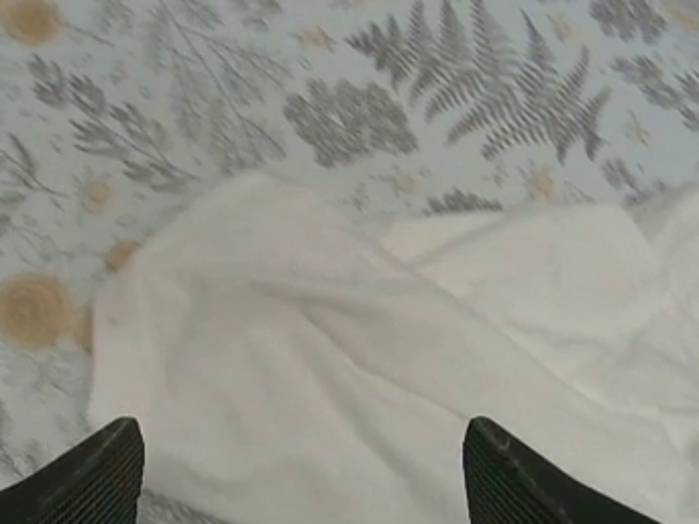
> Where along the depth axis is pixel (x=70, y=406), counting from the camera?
Around 38.3 cm
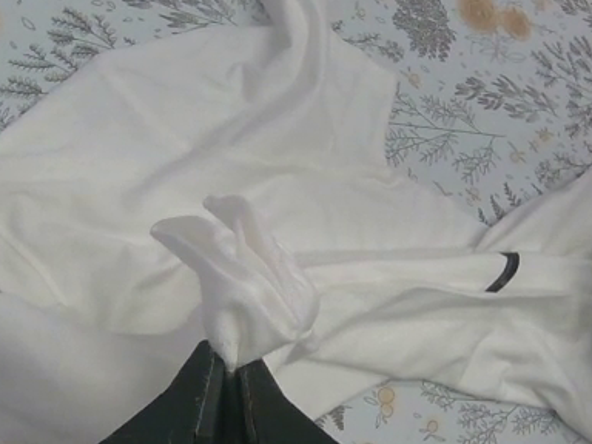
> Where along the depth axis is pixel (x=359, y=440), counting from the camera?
Around 39.5 cm
